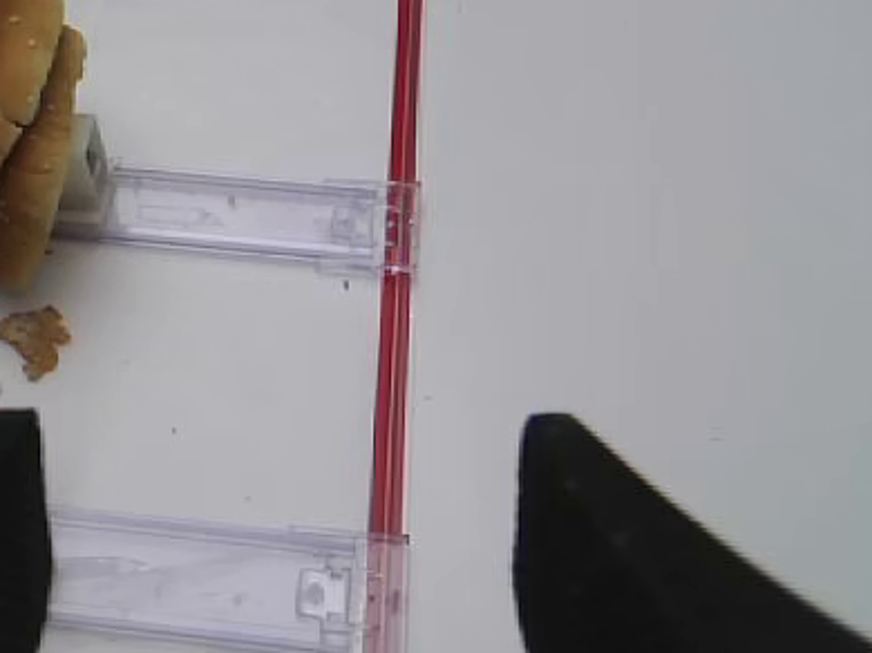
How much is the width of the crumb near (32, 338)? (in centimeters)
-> 2.0cm.
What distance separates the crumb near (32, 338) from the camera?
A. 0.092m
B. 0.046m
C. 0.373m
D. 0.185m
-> C. 0.373m
